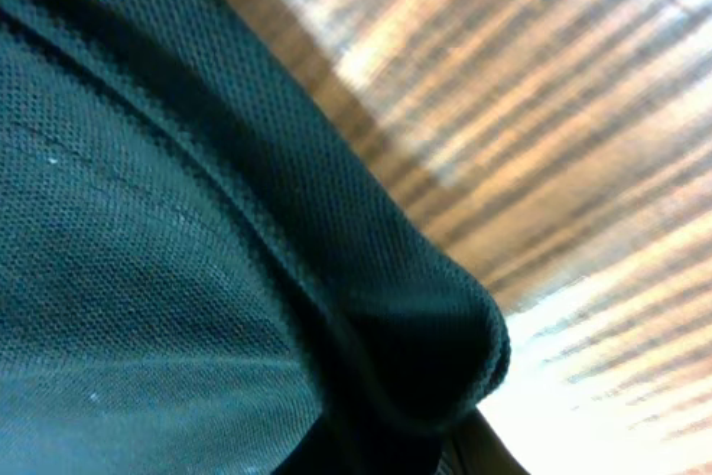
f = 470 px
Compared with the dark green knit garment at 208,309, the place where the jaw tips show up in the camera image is lower.
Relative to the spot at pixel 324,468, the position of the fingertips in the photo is higher.
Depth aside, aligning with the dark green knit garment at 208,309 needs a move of 3.8 centimeters left and 1.6 centimeters up.
